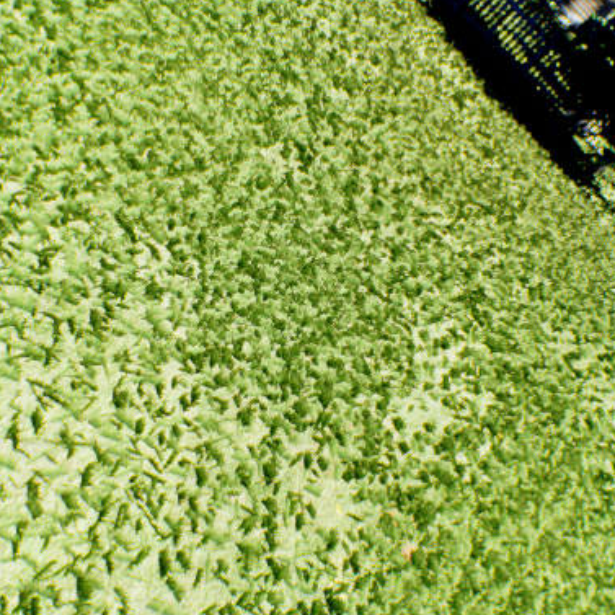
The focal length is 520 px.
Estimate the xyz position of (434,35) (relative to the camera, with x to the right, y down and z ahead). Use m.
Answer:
(2.58, -5.59, 10.65)

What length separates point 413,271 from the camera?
502 centimetres

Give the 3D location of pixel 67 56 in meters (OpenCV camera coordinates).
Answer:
(-1.70, -1.77, 3.55)

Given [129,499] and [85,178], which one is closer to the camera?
[129,499]

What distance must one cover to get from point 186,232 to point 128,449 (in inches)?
59.7

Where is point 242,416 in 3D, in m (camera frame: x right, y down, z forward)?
(-0.38, 0.61, 2.96)

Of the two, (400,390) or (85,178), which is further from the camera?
(400,390)

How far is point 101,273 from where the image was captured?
2.87 meters

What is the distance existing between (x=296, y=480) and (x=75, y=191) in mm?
2131

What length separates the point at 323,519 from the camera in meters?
3.03

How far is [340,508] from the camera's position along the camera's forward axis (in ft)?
10.3

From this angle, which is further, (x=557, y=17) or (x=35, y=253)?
(x=557, y=17)

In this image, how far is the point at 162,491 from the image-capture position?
2.52m

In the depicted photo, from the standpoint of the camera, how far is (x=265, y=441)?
9.78ft

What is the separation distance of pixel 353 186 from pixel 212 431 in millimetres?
3152

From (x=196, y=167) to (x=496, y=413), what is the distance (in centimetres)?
326

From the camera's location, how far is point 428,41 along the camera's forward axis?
9833mm

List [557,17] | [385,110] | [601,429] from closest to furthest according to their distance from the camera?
[601,429]
[385,110]
[557,17]

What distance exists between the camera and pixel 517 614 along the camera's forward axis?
3530 millimetres

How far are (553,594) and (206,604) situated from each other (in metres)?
2.74

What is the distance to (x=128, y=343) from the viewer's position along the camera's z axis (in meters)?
2.80

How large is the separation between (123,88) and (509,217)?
5692 millimetres

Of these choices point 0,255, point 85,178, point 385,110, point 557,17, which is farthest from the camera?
point 557,17
